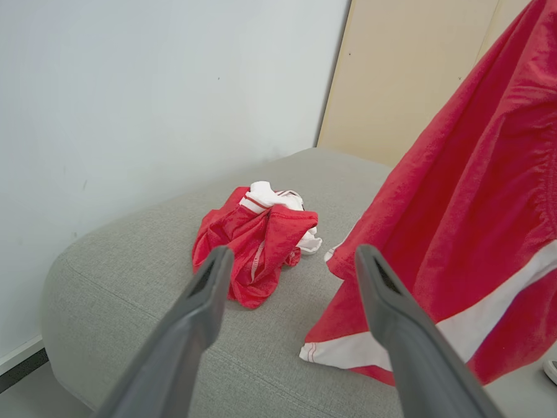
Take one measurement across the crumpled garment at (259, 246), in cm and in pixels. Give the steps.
Real span ≈ 11.8 cm
Opposite edges: (221, 207), (281, 269)
Span in pixels = √((281 - 221)² + (269 - 207)²) = 86 px
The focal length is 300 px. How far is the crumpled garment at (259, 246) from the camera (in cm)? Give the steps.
Distance = focal length · real span / span in pixels = 300 · 11.8 / 86 = 41.2 cm
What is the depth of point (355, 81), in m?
1.331
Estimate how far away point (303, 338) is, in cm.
35.3
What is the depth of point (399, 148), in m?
1.377
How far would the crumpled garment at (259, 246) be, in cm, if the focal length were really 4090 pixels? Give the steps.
Distance = focal length · real span / span in pixels = 4090 · 11.8 / 86 = 561.2 cm
